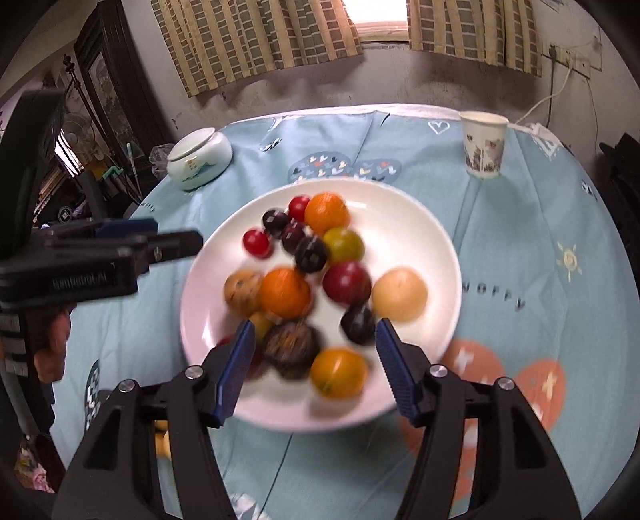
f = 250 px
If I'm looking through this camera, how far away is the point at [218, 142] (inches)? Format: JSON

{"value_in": 15.5}

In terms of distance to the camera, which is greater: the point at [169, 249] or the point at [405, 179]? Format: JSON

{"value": "point at [405, 179]"}

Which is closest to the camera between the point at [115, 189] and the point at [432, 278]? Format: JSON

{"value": "point at [432, 278]"}

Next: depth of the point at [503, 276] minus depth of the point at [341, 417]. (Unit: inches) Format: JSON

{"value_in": 1.9}

